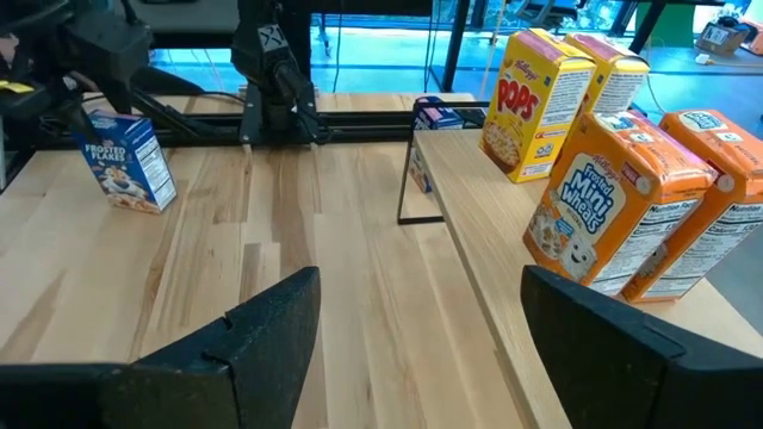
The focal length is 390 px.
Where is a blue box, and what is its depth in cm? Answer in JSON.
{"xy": [125, 159], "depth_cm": 45.0}
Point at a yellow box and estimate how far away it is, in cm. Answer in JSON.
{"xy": [621, 73], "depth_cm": 32.0}
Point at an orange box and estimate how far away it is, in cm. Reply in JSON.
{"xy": [727, 216], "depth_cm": 22.4}
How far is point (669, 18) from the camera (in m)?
3.636
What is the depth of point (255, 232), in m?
0.505
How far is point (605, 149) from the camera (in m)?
0.234
